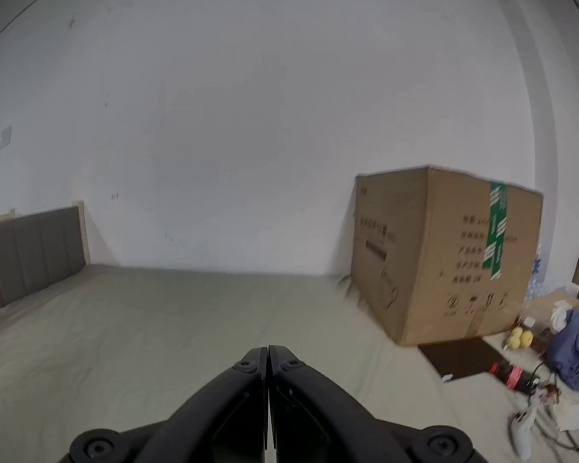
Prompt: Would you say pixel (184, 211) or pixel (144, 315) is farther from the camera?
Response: pixel (184, 211)

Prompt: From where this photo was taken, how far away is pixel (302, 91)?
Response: 104.1 centimeters

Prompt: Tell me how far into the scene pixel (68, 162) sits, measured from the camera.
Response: 103.4 centimeters

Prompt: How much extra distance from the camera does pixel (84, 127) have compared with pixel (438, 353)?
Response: 46.0 centimeters

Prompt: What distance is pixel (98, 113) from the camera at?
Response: 100.0 centimeters

